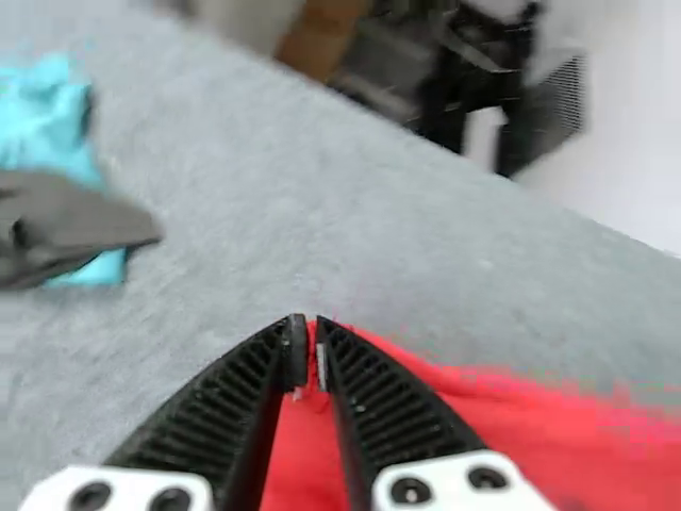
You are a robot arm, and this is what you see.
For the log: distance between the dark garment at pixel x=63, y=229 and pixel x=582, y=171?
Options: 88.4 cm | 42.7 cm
88.4 cm
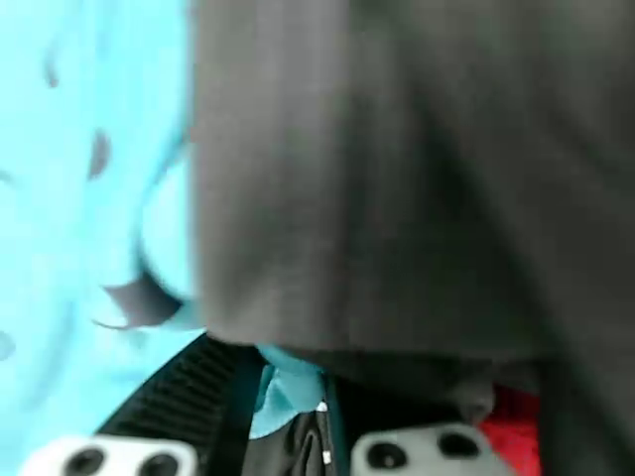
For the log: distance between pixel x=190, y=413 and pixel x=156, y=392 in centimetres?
1.0 cm.
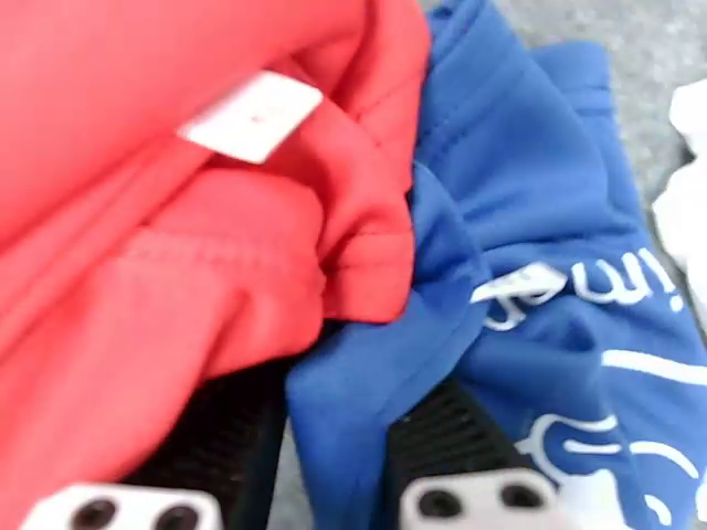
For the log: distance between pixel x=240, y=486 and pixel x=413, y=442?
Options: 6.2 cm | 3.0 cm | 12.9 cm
3.0 cm
